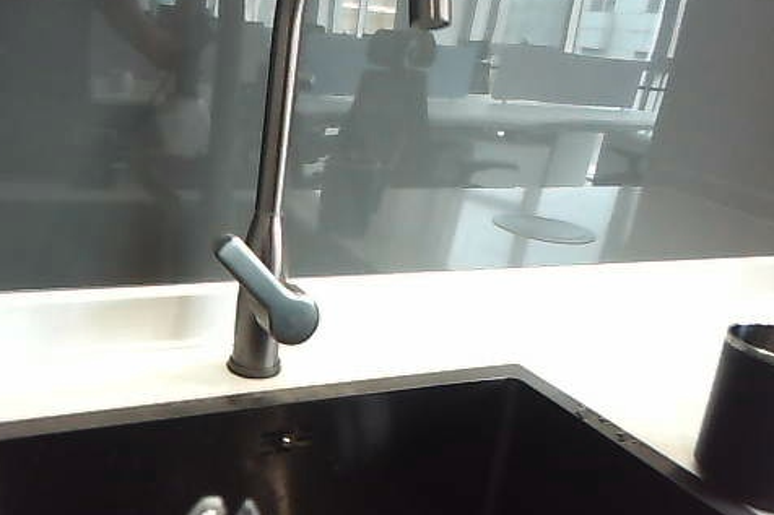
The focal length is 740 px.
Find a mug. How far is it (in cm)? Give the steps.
Pixel: (758, 413)
Edges: (750, 324), (750, 504)
Size in the image = 504 − 324 = 180 px
Real size ≈ 13.0 cm
Depth = focal length × real size ÷ size in the image = 740 × 13.0 ÷ 180 = 53.4 cm
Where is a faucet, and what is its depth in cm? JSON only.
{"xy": [269, 220], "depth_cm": 59.9}
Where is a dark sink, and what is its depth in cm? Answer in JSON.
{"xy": [417, 480], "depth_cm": 63.9}
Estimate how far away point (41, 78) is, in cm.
58.2
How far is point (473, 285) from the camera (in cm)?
80.6
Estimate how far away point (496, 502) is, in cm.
68.0
